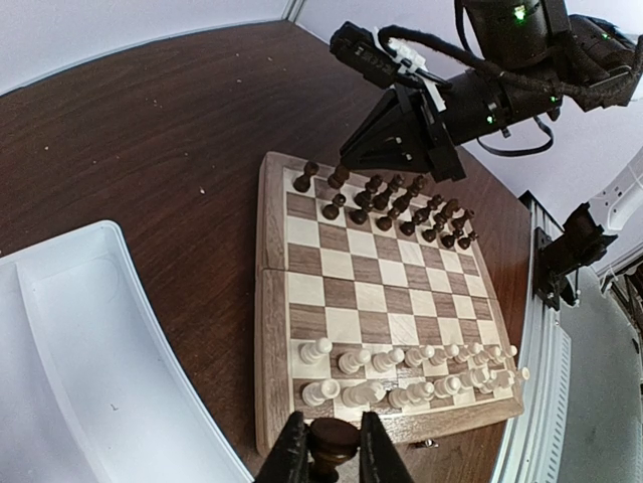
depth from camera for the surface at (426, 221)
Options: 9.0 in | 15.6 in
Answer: 15.6 in
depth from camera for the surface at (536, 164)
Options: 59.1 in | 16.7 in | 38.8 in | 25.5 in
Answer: 25.5 in
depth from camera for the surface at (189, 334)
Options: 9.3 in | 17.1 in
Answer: 9.3 in
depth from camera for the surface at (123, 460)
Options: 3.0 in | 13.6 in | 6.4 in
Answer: 6.4 in
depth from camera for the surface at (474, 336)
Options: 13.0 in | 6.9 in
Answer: 13.0 in
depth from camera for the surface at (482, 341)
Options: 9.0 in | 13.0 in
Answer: 13.0 in
